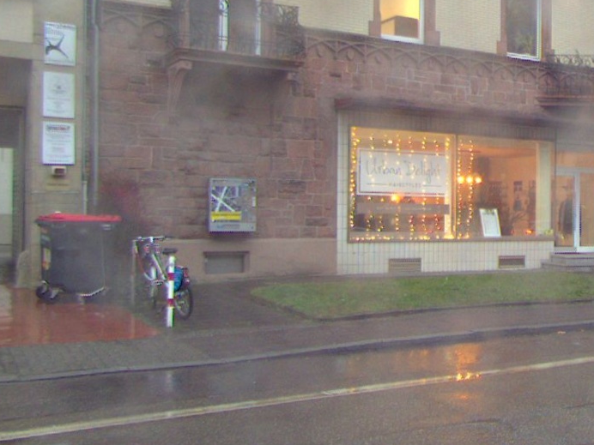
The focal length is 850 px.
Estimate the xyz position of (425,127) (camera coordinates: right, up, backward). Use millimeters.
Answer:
(2940, 2123, -19354)

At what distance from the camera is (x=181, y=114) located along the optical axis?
17209mm

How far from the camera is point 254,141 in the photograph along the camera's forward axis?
17810mm

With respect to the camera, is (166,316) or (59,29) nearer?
(166,316)

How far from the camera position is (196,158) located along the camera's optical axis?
1734 centimetres

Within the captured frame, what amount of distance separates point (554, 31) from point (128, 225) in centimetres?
1226

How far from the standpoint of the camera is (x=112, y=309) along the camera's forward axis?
1379 centimetres

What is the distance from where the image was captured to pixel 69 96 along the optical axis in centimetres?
1627

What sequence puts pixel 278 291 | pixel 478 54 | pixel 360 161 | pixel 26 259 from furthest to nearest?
pixel 478 54 → pixel 360 161 → pixel 26 259 → pixel 278 291

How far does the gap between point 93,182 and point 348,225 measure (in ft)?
17.1

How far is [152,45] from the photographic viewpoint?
55.8 ft

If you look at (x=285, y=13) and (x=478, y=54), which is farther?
(x=478, y=54)

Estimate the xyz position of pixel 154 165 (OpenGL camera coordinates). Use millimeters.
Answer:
(-2591, 1063, -17063)

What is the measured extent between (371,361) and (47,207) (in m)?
7.16

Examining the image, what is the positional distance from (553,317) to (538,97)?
9.83 m

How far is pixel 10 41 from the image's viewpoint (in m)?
15.9

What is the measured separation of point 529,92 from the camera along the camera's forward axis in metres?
20.3

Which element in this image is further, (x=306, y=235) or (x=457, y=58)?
(x=457, y=58)

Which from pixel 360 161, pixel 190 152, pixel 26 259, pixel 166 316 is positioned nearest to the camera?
pixel 166 316

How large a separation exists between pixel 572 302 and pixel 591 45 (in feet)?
33.1

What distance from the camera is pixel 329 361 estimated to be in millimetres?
18295

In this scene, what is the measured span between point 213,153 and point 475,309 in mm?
7117

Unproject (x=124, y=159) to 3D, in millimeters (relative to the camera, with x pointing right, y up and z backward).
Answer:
(-3103, 1124, -16865)
